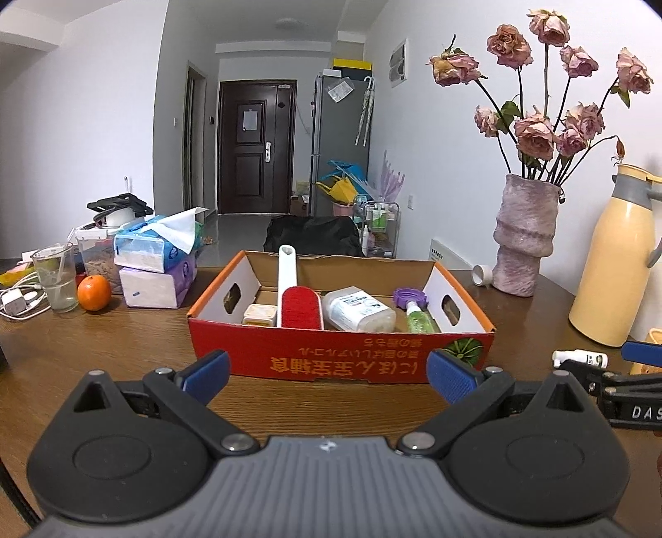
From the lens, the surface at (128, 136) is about 2.1 m away.
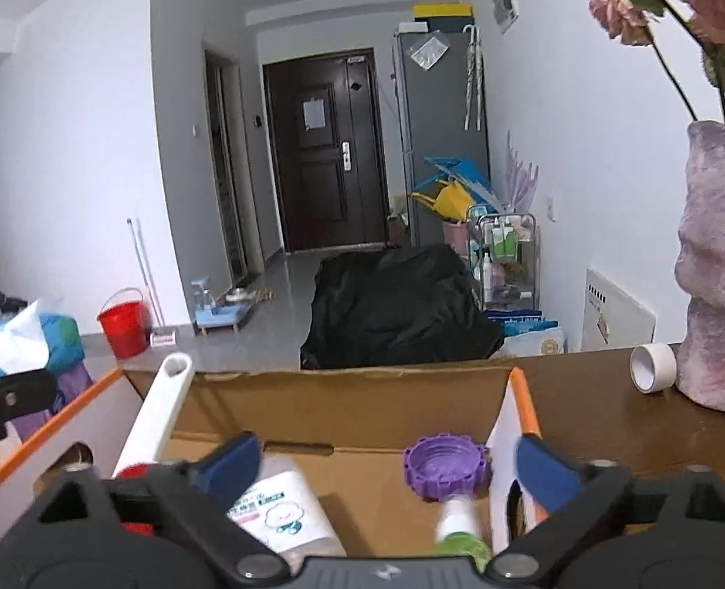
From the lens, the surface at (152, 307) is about 2.7 m away.
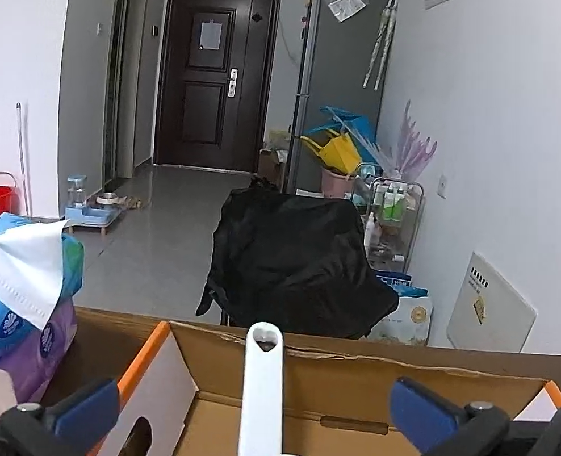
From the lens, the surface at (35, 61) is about 2.1 m away.
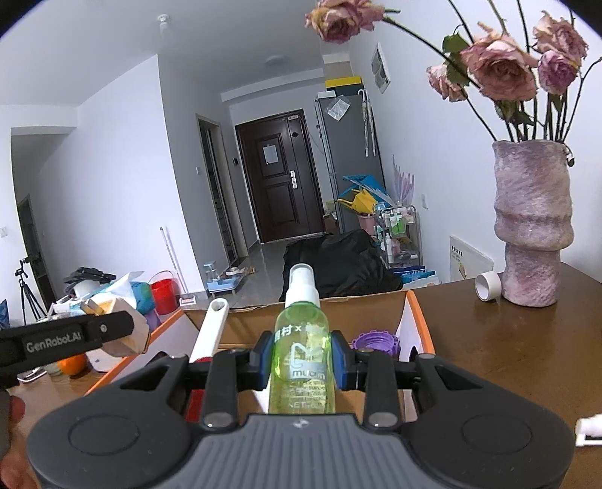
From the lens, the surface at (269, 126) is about 4.2 m away.
